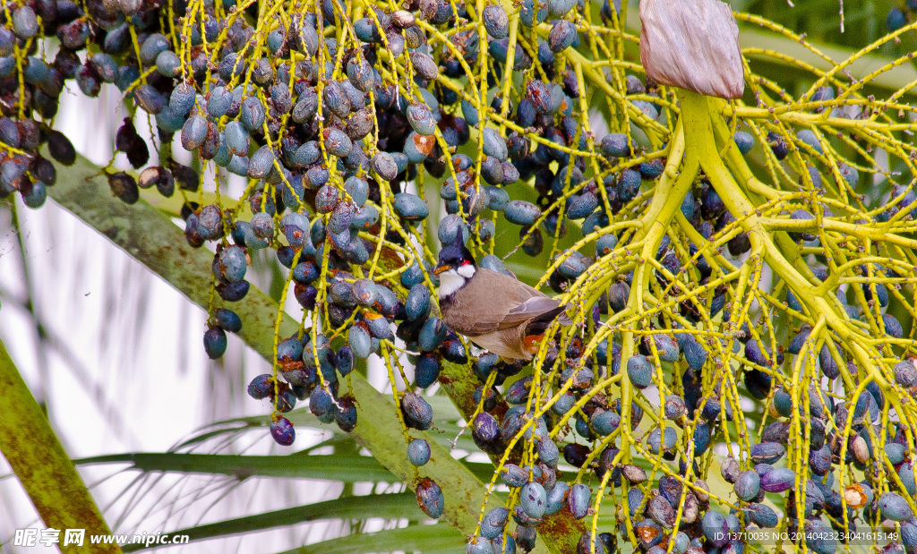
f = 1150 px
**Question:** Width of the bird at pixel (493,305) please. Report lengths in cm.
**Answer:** 6.4 cm

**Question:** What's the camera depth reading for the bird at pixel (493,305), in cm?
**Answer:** 99.5 cm

